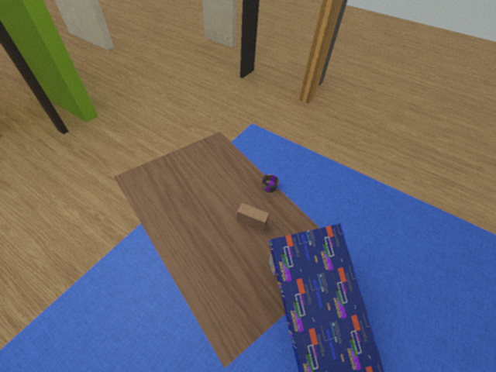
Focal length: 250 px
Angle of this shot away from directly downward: 39°
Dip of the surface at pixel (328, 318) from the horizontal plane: 25°
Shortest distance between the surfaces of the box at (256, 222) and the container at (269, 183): 82 mm
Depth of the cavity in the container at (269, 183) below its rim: 20 mm
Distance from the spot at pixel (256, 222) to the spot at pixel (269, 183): 139 mm
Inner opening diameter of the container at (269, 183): 38 mm
